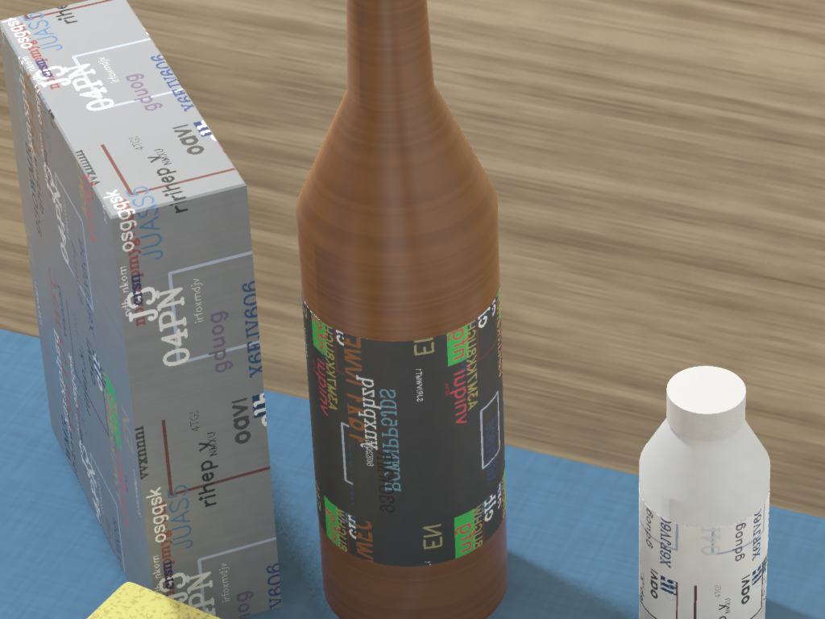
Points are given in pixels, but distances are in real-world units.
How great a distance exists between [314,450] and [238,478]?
0.032m

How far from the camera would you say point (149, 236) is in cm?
115.5

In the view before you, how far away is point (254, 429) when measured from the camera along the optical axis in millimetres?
1223

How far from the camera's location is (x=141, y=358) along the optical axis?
1184 mm

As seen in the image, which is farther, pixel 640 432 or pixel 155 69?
pixel 640 432

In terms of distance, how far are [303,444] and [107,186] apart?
0.240 metres

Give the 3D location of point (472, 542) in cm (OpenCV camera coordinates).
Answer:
(2.4, 9.2, 124.0)

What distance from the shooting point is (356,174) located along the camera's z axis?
1147 millimetres

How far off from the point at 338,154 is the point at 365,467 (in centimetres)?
13.2

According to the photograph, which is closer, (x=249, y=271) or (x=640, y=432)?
(x=249, y=271)

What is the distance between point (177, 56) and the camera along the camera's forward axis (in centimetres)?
147.9

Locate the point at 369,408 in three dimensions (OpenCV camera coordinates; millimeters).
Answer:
(-16, 37, 1193)

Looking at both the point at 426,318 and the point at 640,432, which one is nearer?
the point at 426,318

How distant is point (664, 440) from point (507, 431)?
33.0cm

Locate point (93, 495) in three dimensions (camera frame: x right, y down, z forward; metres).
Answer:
(-0.135, 0.078, 1.326)

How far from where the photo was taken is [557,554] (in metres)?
1.300

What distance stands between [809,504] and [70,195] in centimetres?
44.0

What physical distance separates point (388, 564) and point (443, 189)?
0.169m

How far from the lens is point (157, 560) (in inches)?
48.86

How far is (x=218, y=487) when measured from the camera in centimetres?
123.2

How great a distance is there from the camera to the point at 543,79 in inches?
55.19
